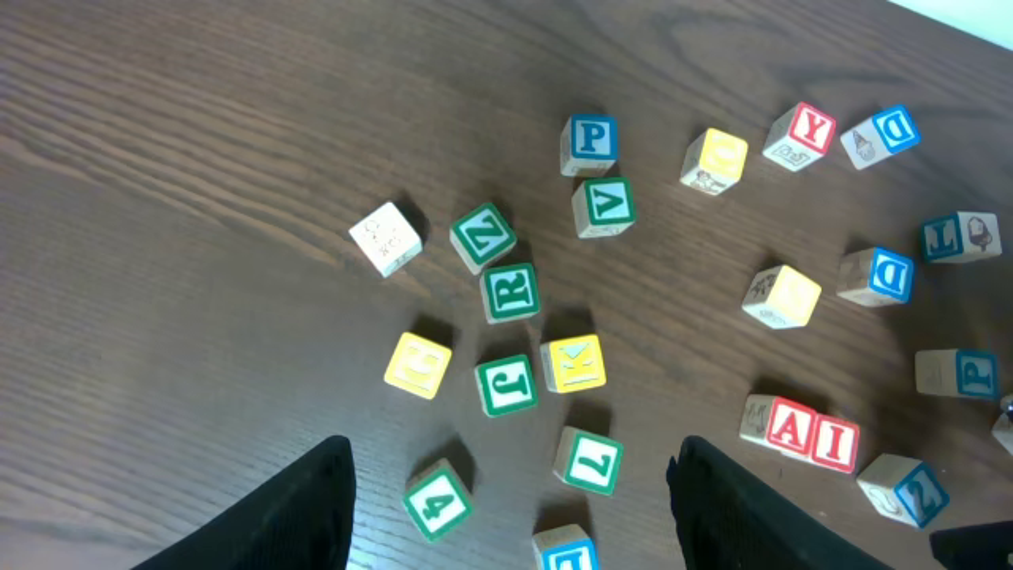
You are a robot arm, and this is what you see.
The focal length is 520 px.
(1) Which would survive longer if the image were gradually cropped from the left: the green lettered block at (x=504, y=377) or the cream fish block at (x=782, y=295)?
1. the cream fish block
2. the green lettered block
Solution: 1
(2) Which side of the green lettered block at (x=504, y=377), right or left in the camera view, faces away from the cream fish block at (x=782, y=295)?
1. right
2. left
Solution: 2
